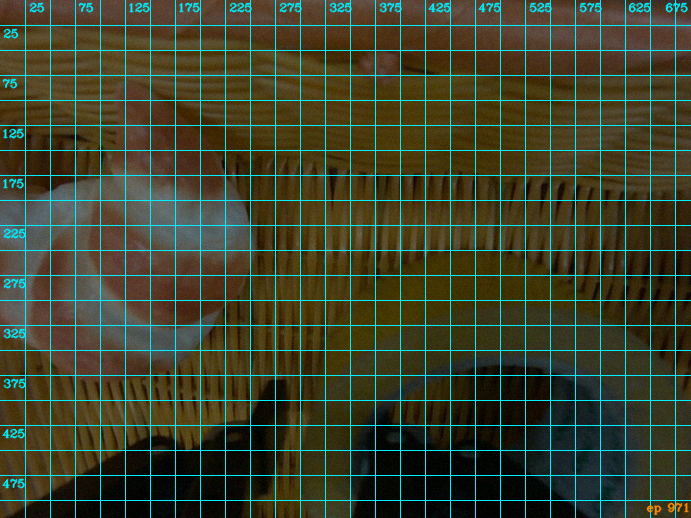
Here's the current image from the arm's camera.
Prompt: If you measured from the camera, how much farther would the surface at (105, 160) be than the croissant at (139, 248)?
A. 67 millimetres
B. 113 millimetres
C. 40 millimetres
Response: C.

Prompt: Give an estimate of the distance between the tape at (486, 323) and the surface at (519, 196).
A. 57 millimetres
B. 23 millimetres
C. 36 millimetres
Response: A.

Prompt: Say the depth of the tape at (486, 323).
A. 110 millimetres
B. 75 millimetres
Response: A.

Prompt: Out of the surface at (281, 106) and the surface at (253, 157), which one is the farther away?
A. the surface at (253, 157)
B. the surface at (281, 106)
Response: A.

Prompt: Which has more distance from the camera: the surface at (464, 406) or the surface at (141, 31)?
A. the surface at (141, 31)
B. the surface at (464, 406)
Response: B.

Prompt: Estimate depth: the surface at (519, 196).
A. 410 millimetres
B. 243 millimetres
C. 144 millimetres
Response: C.

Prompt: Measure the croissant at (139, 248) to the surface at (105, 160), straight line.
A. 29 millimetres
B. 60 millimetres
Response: B.

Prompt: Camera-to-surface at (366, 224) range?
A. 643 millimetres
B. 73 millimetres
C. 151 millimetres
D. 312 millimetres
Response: C.

